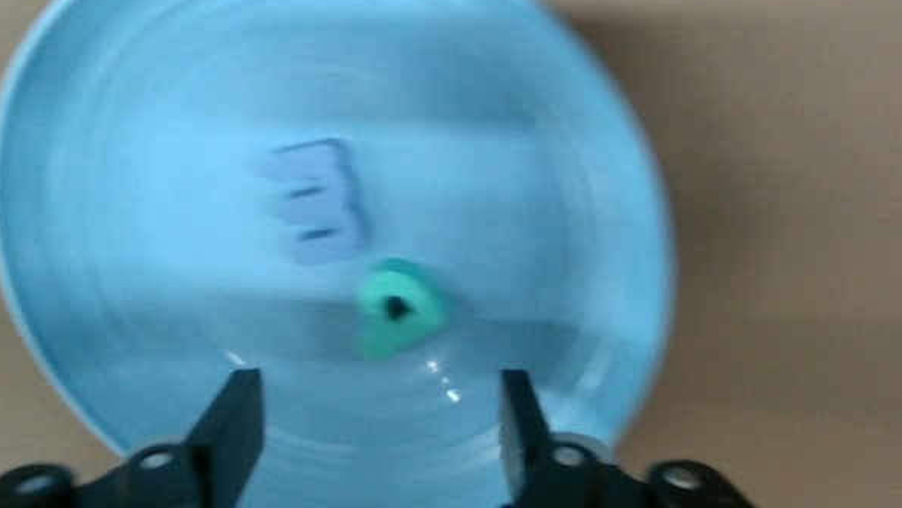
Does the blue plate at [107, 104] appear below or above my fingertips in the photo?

above

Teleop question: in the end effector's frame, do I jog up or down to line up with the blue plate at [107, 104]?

up

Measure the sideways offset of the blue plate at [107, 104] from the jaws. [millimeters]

left: 80 millimeters

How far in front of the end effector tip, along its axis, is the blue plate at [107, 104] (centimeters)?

~1.4 centimeters

